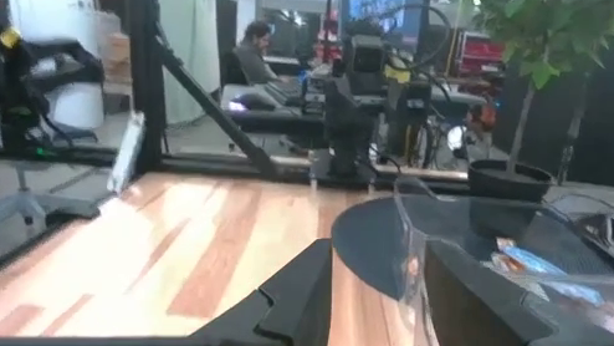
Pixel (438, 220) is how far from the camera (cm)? 59.9
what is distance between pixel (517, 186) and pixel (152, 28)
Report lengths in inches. 25.0
